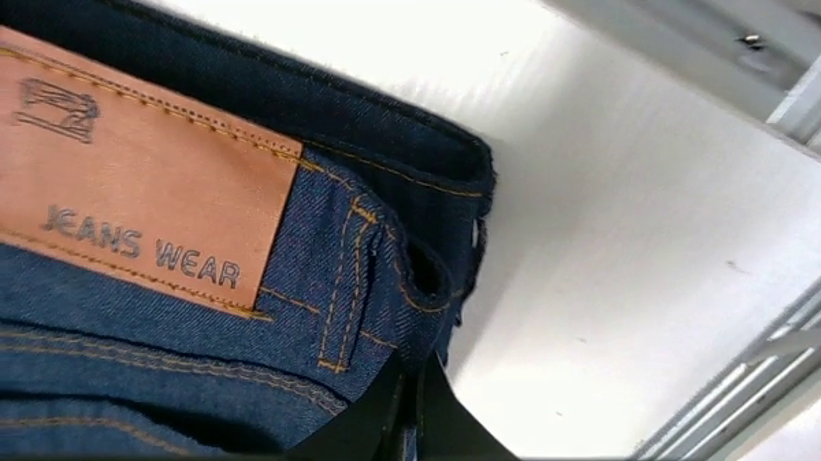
Please say distance from gripper finger tip until the trousers at pixel <204, 312>. -> around 7.8 cm
